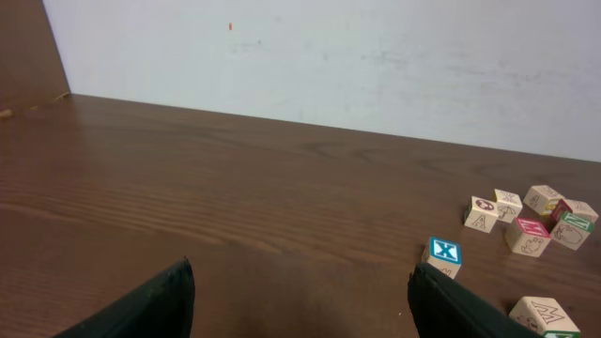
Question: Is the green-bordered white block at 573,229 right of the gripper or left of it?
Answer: right

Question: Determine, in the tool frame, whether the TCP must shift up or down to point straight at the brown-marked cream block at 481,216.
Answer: down

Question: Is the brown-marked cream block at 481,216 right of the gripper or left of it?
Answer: right

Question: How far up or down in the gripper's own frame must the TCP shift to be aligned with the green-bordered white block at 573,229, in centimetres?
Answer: down by 15.2

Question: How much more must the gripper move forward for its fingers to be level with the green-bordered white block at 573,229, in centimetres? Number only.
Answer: 22.3

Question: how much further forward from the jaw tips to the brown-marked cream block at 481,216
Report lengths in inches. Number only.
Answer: 9.3

